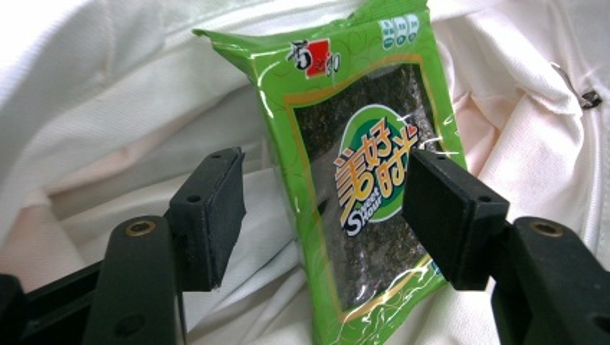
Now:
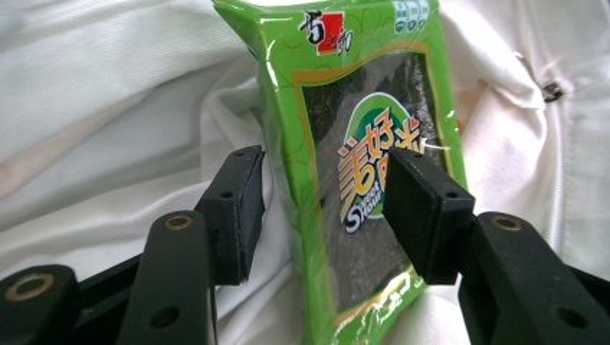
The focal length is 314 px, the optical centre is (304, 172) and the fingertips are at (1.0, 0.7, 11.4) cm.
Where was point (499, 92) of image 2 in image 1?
[535, 99]
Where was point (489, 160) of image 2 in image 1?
[525, 163]
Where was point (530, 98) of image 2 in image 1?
[566, 104]
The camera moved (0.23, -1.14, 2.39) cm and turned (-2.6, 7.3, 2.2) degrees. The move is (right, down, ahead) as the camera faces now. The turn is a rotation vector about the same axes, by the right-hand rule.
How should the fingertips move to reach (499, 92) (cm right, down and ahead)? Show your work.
In image 1: (535, 99)
Lens distortion: small
Corrected for the turn = (535, 99) rotated by (2.6, -7.3, -2.2) degrees = (478, 83)
Parallax in x = 478 - 499 = -21 px
Pixels from centre = 478 - 304 = 174 px
Depth = (focal length · move right - pixels from centre · move ahead) / parallax = (314 · 0.23 - 174 · 2.39) / (-21) = (72.22 - 415.86) / (-21) = -343.64 / (-21) = 16.4 cm
Right of the camera = (x - centre x) · depth / focal length = (499 - 304) · 16.4 / 314 = 10.2 cm
Down from the camera = (y - centre y) · depth / focal length = (92 - 172) · 16.4 / 314 = -4.2 cm
Offset = (right, down, depth) - fingertips = (10.2, -4.2, 16.4) - (1.0, 0.7, 11.4) = (9.2, -4.9, 5.0) cm
Is that point where the fingertips would close? no
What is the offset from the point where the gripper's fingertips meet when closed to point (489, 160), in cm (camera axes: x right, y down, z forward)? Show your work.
In image 1: (525, 163)
Lens distortion: small
Corrected for the turn = (525, 163) rotated by (2.6, -7.3, -2.2) degrees = (470, 143)
Parallax in x = 470 - 489 = -19 px
Pixels from centre = 470 - 304 = 166 px
Depth = (focal length · move right - pixels from centre · move ahead) / parallax = (314 · 0.23 - 166 · 2.39) / (-19) = (72.22 - 396.74) / (-19) = -324.52 / (-19) = 17.1 cm
Right of the camera = (x - centre x) · depth / focal length = (489 - 304) · 17.1 / 314 = 10.1 cm
Down from the camera = (y - centre y) · depth / focal length = (160 - 172) · 17.1 / 314 = -0.7 cm
Offset = (right, down, depth) - fingertips = (10.1, -0.7, 17.1) - (1.0, 0.7, 11.4) = (9.1, -1.4, 5.7) cm
Is that point where the fingertips would close? no
